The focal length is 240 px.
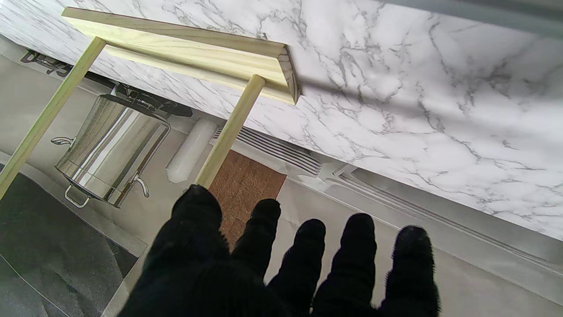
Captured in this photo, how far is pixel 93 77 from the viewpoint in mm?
684

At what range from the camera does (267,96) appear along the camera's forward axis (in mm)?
276

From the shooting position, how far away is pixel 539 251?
0.402 m

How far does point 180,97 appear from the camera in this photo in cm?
50.8

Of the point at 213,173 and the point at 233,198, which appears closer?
the point at 213,173

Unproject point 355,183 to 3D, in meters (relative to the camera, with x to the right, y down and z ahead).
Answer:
(0.154, 0.029, 0.469)

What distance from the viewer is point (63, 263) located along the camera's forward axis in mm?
520

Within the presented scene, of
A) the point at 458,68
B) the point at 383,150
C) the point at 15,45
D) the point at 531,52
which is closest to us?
the point at 531,52

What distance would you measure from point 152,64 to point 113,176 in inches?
14.12

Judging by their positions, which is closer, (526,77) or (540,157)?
(526,77)

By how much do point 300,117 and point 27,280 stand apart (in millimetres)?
694

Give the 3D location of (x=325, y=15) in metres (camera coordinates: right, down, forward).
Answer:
(0.032, -0.100, 0.157)

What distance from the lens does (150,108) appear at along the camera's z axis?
631 millimetres

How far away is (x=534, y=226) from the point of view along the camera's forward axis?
1.114ft

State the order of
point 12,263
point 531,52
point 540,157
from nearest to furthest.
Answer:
point 531,52 → point 540,157 → point 12,263

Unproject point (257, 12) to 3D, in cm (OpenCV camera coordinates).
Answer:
(-1.4, -11.8, 18.2)

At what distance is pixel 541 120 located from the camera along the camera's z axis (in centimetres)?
16.1

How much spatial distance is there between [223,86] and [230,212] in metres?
0.256

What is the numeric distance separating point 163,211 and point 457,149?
1.708 feet

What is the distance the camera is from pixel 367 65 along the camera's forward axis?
0.185 m

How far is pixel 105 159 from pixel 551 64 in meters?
0.750

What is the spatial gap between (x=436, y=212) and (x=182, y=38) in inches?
19.16

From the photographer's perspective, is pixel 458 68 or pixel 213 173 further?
pixel 213 173
